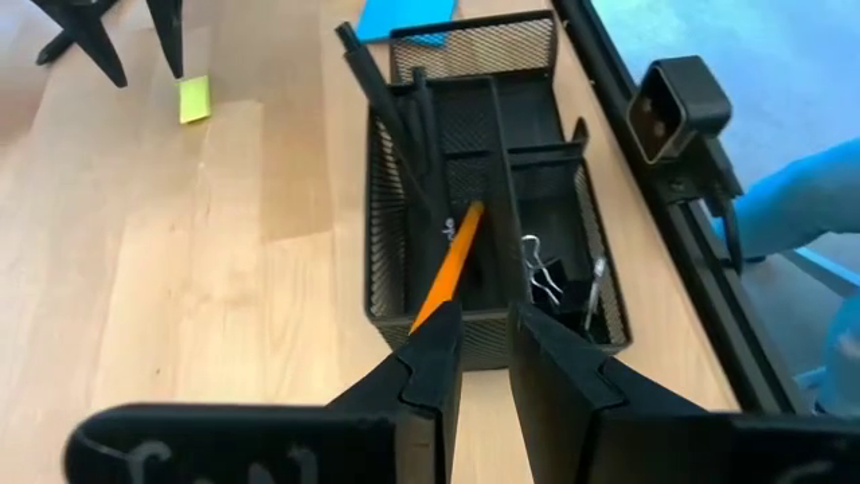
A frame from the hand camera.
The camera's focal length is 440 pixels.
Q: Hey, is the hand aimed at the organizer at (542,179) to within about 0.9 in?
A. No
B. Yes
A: A
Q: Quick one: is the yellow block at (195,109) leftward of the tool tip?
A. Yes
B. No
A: A
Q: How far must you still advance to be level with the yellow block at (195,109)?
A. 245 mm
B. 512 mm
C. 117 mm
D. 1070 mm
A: A
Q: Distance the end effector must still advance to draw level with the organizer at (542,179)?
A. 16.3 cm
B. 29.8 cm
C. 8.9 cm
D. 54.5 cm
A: A
